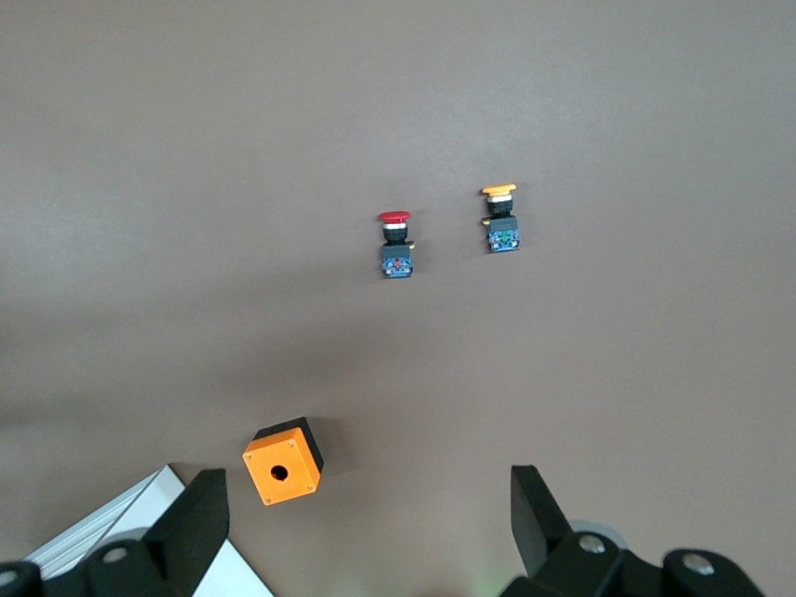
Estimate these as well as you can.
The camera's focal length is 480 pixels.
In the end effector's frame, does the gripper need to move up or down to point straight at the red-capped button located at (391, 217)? Up.
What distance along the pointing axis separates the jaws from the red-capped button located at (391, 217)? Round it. Approx. 0.42 meters.
